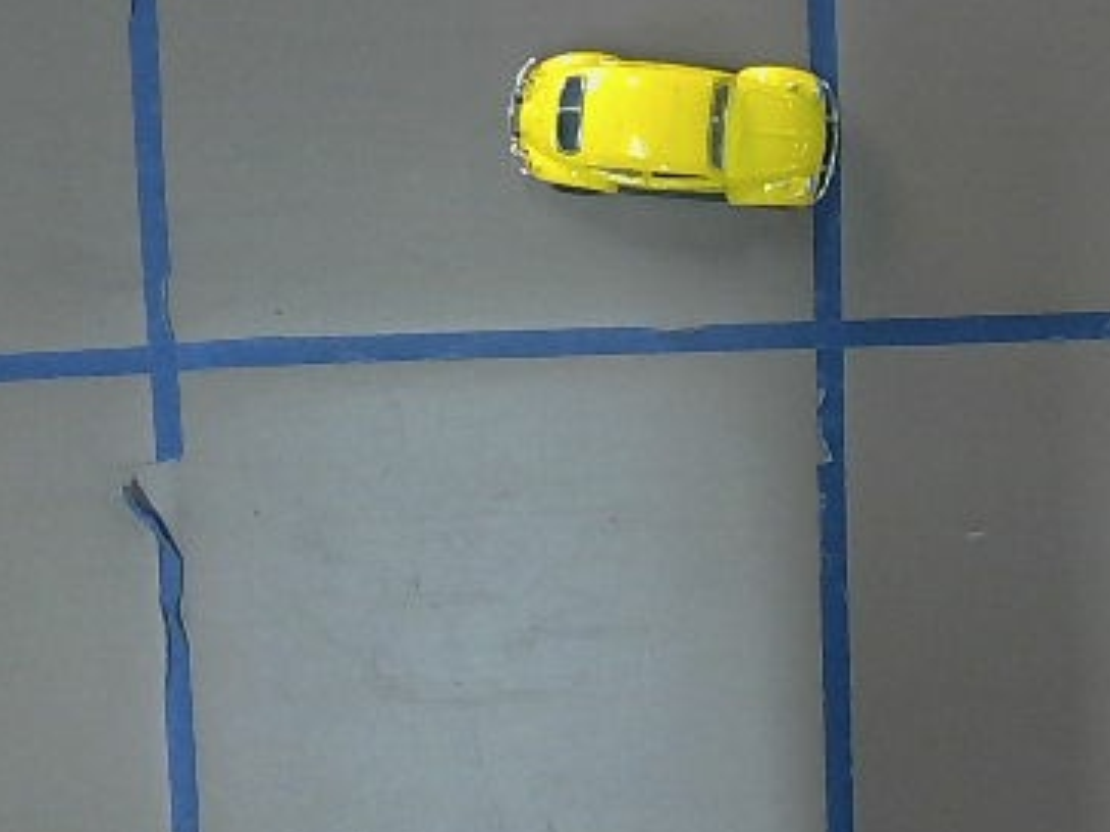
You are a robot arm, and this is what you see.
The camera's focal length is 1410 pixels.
the car, width
Reply in plain English. Answer: Approximately 4.3 cm.
Find the distance between the car and the camera. Reply in plain English. Answer: That's 46.5 cm.
Before I go further, how long is the car? Reply in plain English. Answer: Somewhere around 11.1 cm.
